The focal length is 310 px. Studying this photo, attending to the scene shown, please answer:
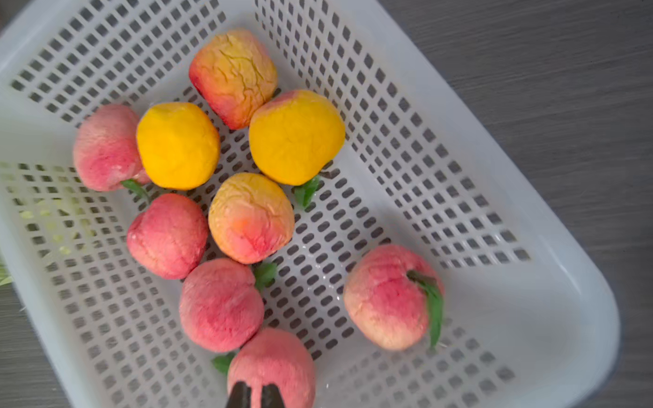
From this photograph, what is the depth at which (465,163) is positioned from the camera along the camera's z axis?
0.574ft

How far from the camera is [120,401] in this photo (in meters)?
0.166

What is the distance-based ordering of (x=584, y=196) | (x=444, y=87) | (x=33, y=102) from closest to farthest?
1. (x=444, y=87)
2. (x=33, y=102)
3. (x=584, y=196)

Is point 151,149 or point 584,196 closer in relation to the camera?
point 151,149

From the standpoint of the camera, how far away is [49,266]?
0.177 metres

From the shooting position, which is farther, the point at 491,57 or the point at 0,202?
the point at 491,57

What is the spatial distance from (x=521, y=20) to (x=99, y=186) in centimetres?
34.6

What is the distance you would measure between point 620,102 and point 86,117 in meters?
0.406

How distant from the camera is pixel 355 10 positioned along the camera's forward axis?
0.171 meters

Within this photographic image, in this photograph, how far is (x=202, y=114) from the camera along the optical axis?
0.721 feet

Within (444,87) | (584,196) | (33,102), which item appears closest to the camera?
(444,87)

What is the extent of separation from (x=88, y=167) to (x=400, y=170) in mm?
226

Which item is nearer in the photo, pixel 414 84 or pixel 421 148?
pixel 414 84

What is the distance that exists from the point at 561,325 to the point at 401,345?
78mm

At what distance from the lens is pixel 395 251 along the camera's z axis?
21.6 cm

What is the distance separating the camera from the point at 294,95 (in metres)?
0.214

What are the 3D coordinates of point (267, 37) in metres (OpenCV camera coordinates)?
(-0.050, -0.127, 0.258)

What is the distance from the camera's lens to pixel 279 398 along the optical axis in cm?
8.6

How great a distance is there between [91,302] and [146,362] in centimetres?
5.5

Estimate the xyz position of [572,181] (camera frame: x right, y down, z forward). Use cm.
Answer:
(17.2, -1.4, 26.7)

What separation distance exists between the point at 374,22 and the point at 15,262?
24.7 centimetres

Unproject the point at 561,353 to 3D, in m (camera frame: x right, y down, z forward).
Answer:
(0.112, 0.069, 0.177)

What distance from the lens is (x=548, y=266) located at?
180 millimetres
